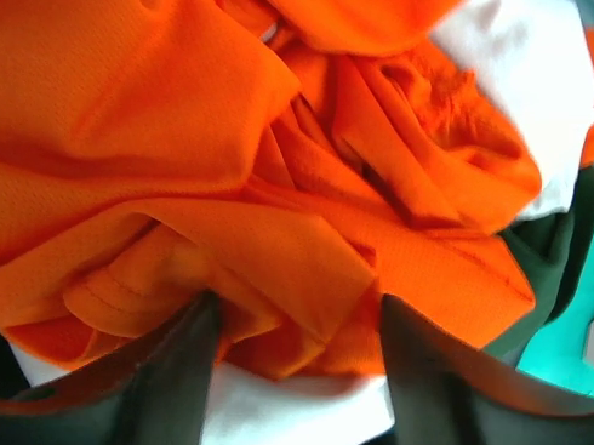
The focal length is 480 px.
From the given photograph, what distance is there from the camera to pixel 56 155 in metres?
0.111

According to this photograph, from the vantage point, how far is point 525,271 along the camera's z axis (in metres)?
0.206

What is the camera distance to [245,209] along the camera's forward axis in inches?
4.83

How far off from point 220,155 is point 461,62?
9.6 cm

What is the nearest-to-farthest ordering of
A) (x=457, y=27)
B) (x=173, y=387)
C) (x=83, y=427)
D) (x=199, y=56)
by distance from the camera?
(x=83, y=427)
(x=173, y=387)
(x=199, y=56)
(x=457, y=27)

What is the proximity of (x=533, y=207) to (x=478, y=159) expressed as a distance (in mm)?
63

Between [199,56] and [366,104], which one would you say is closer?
[199,56]

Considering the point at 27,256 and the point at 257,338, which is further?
the point at 257,338

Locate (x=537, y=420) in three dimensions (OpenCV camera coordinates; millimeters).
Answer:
(26, 21, 50)

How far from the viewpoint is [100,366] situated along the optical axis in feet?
0.294

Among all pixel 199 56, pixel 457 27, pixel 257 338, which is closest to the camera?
pixel 199 56

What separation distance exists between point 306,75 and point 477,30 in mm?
61

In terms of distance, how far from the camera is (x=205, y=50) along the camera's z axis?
0.124 metres

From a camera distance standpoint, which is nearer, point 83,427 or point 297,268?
point 83,427

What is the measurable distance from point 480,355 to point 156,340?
0.228ft

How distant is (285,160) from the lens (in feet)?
0.517

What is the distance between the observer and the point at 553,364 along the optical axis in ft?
1.711

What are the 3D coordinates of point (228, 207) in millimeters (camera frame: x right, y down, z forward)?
(-17, -4, 121)

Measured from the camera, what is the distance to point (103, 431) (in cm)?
6.5

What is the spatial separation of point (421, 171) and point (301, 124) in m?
0.043

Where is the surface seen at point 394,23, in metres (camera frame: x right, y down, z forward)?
(0.030, -0.062, 0.150)

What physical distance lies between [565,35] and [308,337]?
0.483ft

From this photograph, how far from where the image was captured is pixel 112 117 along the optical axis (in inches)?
4.45
